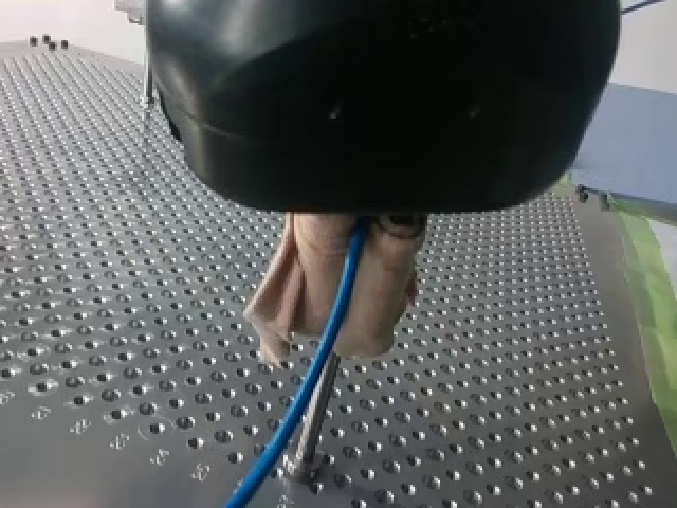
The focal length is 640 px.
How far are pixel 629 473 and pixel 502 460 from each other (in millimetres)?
74

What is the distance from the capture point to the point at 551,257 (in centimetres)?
60.7

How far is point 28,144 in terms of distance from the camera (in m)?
0.568

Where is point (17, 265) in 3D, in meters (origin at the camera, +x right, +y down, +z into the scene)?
(-0.199, 0.007, 0.392)

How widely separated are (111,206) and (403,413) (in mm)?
285

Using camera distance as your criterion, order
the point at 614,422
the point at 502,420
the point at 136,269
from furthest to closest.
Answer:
the point at 136,269 > the point at 614,422 > the point at 502,420

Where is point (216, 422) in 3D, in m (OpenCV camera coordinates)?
(-0.059, 0.082, 0.310)

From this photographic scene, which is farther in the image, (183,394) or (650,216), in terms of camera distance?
(650,216)

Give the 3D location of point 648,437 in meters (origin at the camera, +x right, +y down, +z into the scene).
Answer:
(0.181, 0.107, 0.382)

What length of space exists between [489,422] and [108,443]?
0.202 meters

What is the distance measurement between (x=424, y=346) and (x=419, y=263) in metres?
0.124

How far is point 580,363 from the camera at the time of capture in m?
0.443

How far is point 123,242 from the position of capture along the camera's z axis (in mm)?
449

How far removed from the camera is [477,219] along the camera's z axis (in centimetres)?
65.3

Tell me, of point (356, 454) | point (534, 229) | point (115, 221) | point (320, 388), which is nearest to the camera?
point (320, 388)

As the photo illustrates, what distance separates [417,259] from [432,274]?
0.025m

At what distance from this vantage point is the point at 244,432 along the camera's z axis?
1.012 feet

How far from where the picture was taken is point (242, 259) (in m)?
0.468

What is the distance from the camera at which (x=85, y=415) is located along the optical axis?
11.55 inches

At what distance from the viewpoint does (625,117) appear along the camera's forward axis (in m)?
1.090

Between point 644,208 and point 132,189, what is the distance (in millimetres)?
629

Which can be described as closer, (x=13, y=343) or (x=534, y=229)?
(x=13, y=343)

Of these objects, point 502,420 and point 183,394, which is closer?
point 183,394
